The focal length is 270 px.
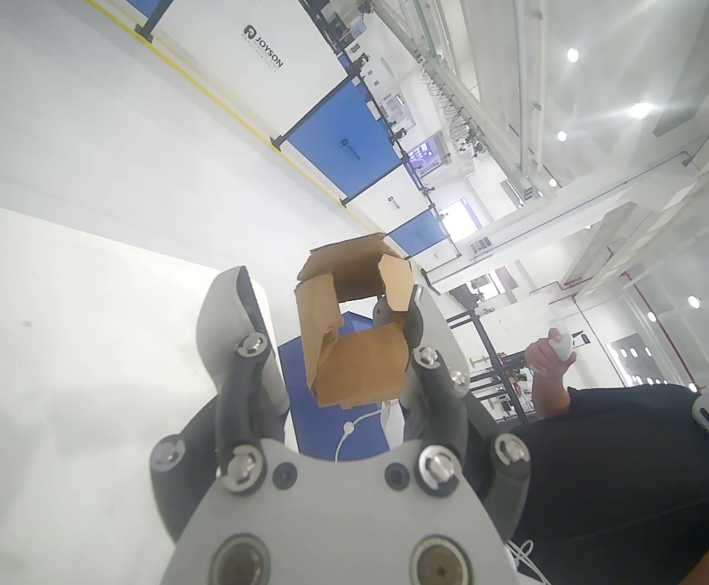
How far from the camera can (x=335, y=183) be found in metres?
3.805

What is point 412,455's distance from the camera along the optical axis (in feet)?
0.204

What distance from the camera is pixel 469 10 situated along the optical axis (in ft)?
12.695

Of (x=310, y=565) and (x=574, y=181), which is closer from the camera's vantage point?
(x=310, y=565)

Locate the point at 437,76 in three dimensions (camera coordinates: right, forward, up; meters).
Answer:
(1.903, 5.220, 4.441)

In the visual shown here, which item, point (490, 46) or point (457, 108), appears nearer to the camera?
point (490, 46)

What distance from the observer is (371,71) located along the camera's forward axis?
4656 millimetres

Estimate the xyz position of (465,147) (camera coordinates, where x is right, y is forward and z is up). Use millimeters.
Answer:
(2777, 5982, 3355)

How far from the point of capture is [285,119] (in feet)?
9.527

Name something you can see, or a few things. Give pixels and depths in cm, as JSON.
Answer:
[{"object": "carton", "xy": [355, 360], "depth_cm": 17.2}]

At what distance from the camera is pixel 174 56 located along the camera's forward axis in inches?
85.41

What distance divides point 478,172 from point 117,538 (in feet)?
25.470

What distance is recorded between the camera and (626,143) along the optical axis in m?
3.733

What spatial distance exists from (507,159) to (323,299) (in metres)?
6.716

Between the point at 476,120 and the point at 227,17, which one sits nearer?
the point at 227,17

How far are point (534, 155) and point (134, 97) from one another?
626.9 cm

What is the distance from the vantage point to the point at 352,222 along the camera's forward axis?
4.222m

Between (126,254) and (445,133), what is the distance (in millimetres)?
6848
